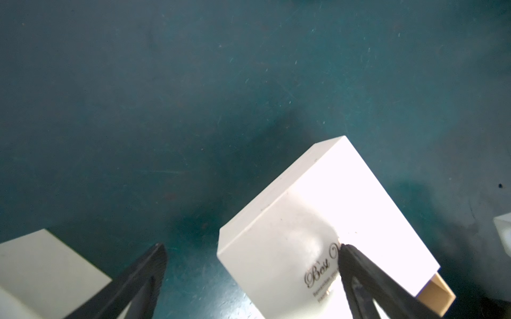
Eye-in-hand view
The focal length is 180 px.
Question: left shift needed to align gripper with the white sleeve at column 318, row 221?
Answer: no

